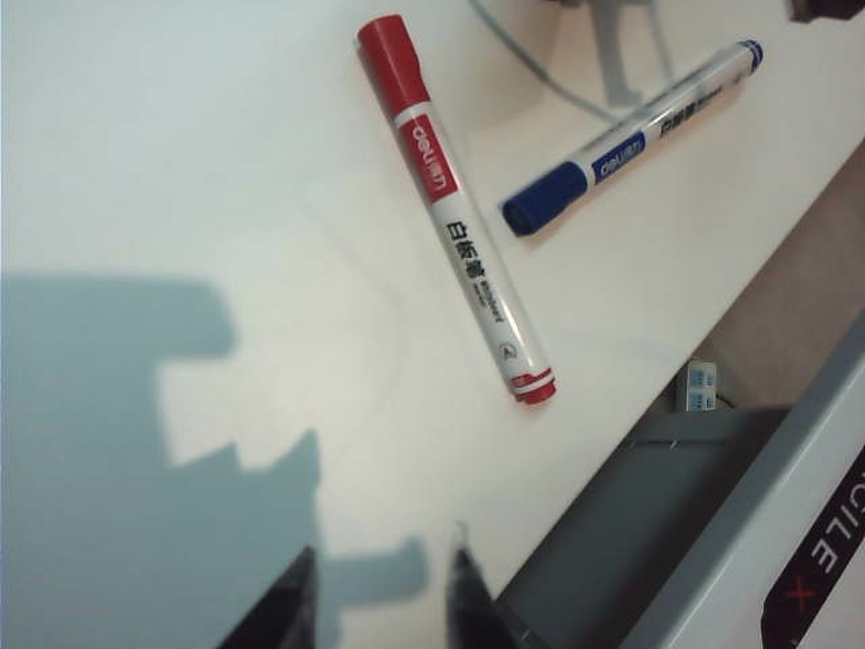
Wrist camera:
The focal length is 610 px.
Once the picture is rotated 180 degrees, which would have the larger top-origin y pixel value, the red marker at (385, 41) or the blue marker at (545, 199)?
the red marker
Which way would a fan aimed from the blue marker at (545, 199) at the red marker at (385, 41) push the air, left or right as seen by the camera?
left
If the blue marker at (545, 199) rolls and bumps the red marker at (385, 41), does the red marker at (385, 41) get pushed left or right as the camera sees it?
left
If the items were numbered upward starting from the bottom of the picture, which of the red marker at (385, 41) or the blue marker at (545, 199) gets the larger number?
the red marker
